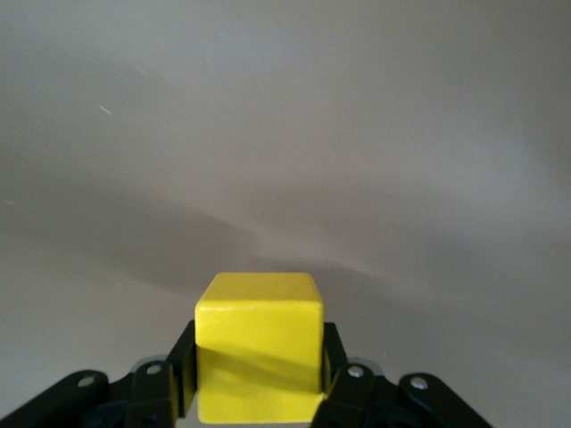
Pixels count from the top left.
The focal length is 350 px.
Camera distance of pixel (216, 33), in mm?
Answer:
It's roughly 202 mm from the lens.
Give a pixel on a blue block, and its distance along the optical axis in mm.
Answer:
I can't tell, because I don't see any blue block.
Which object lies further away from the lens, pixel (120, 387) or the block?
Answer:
The block is more distant.
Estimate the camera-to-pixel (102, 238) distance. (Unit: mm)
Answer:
About 238 mm from the camera.
